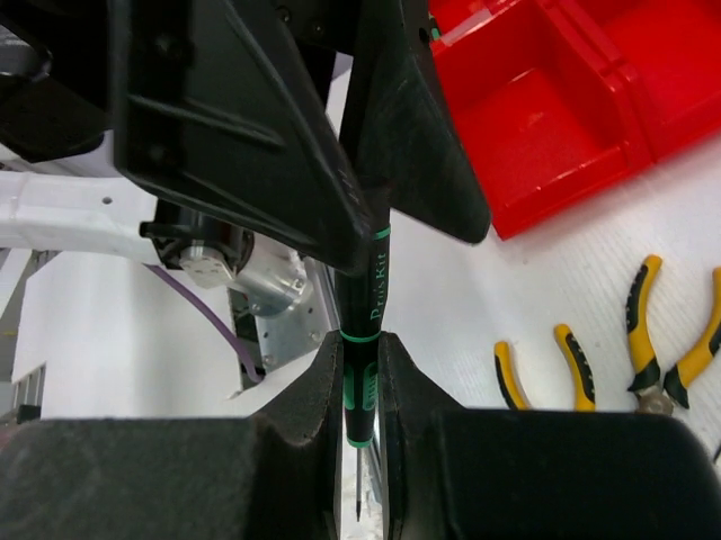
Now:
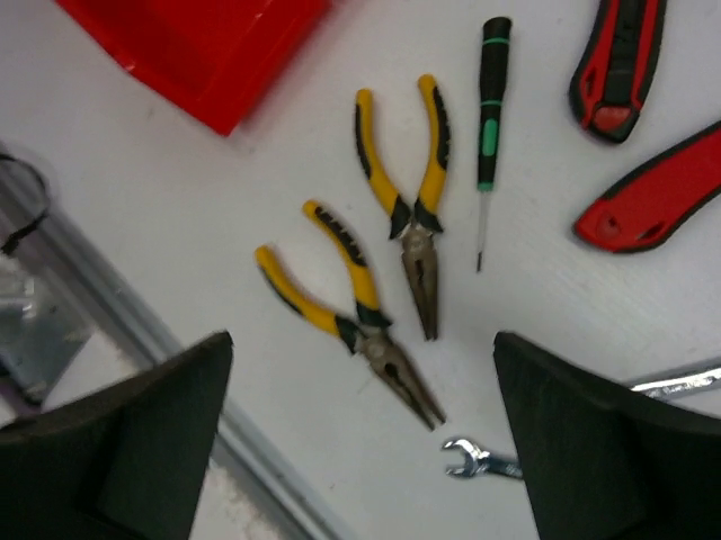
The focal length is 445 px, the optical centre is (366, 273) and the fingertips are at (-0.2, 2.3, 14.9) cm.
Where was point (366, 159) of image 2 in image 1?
[634, 314]
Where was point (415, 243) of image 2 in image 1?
[654, 406]
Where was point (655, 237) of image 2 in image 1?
out of view
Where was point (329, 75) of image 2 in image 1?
[623, 230]
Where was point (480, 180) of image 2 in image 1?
out of view
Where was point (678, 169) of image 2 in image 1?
out of view
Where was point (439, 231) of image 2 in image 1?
[685, 406]
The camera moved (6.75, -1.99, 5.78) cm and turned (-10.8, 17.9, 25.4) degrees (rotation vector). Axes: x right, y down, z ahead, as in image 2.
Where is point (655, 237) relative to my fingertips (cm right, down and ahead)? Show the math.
Same point in image 1: out of view, so can't triangulate
Depth by eye ≈ 22.6 cm
Right of the camera ≈ 14.9 cm
Down from the camera ≈ -1.8 cm
Offset = (right, down, depth) - fingertips = (14.9, -1.8, 22.6) - (-0.2, 2.3, 14.9) = (15.1, -4.1, 7.7) cm
Between the fingers? no
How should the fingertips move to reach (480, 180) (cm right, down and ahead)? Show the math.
Same point in image 1: out of view, so can't triangulate
Depth by eye ≈ 26.2 cm
Right of the camera = (x - centre x) * depth / focal length = (480 - 366) * 26.2 / 445 = 6.7 cm
Down from the camera = (y - centre y) * depth / focal length = (180 - 273) * 26.2 / 445 = -5.5 cm
Offset = (right, down, depth) - fingertips = (6.7, -5.5, 26.2) - (-0.2, 2.3, 14.9) = (6.9, -7.8, 11.3) cm
Between the fingers? no
